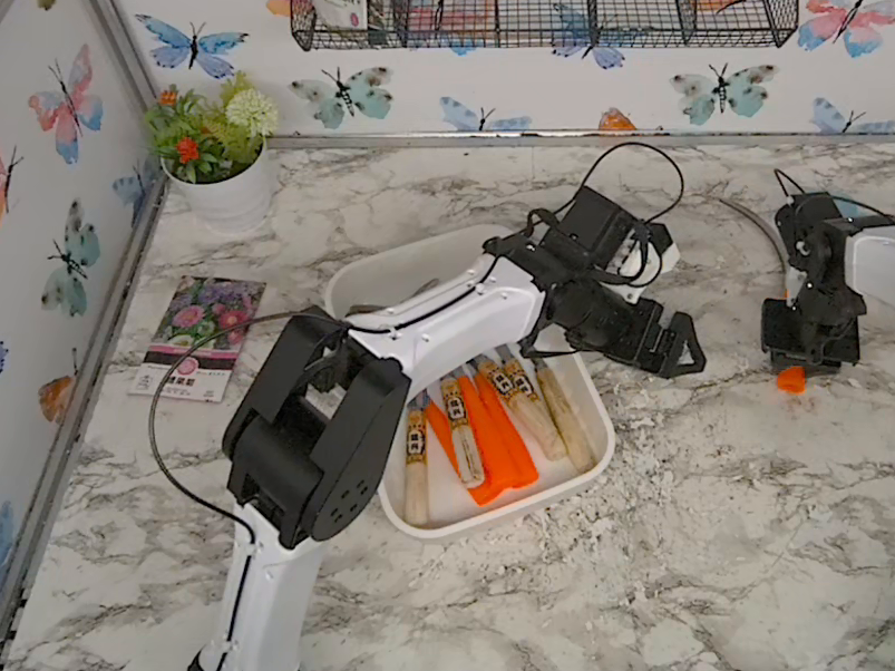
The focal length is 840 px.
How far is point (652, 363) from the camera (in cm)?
80.9
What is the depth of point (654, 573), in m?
0.852
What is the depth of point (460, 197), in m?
1.171
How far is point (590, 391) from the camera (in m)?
0.906
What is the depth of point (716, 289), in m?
1.070
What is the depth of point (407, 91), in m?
1.232
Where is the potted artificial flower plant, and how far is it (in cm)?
(211, 147), 102.0 cm
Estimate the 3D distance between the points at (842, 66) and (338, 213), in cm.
72.9
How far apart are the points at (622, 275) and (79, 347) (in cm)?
69.9
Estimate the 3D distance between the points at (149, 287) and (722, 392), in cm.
72.8
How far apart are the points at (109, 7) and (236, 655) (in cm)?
80.4
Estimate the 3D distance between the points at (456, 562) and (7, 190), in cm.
63.1
